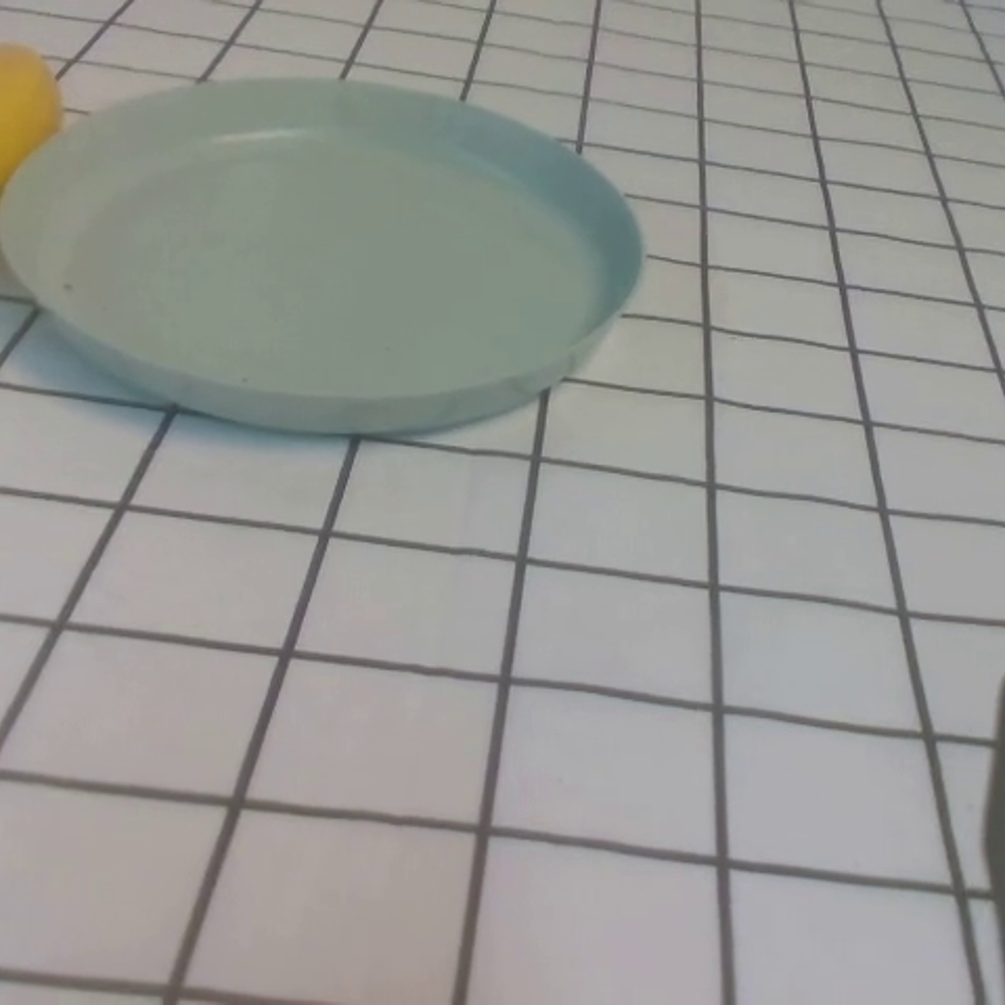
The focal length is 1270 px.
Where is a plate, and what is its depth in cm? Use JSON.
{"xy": [315, 256], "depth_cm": 41.3}
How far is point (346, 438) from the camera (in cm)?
35.1
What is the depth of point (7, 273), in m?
0.387
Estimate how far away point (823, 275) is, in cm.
46.1
